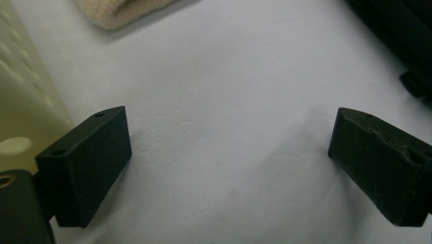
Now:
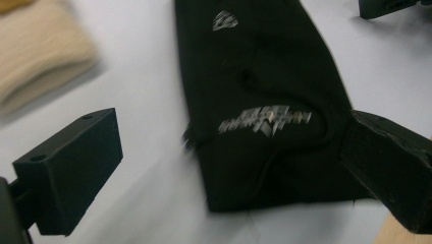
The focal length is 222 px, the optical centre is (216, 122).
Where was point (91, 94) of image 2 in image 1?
[192, 18]
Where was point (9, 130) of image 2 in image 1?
[114, 48]
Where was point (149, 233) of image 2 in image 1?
[273, 160]
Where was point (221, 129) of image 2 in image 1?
moved
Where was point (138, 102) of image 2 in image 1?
[243, 27]
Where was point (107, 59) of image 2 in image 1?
out of view
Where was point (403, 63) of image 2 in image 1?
out of view
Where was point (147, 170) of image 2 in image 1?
[262, 93]
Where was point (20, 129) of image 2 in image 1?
[125, 48]
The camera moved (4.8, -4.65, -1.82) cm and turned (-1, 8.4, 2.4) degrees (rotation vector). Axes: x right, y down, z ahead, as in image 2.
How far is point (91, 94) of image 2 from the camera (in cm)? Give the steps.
In image 1: (192, 18)
Lens distortion: small
With the camera's turn undone = (192, 18) rotated by (1, -8.4, -2.4) degrees = (153, 12)
Parallax in y = 12 - 94 = -82 px
Pixels from centre = 12 - 122 = -110 px
Depth = (focal length * move down - pixels from centre * move ahead) / parallax = (222 * (-4.65) - (-110) * (-1.82)) / (-82) = (-1032.3 - 200.2) / (-82) = -1232.5 / (-82) = 15.0 cm
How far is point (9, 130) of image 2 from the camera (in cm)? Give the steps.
In image 1: (114, 48)
Lens distortion: small
With the camera's turn undone = (114, 48) rotated by (1, -8.4, -2.4) degrees = (67, 43)
Parallax in y = 43 - 130 = -87 px
Pixels from centre = 43 - 122 = -79 px
Depth = (focal length * move down - pixels from centre * move ahead) / parallax = (222 * (-4.65) - (-79) * (-1.82)) / (-87) = (-1032.3 - 143.78) / (-87) = -1176.08 / (-87) = 13.5 cm
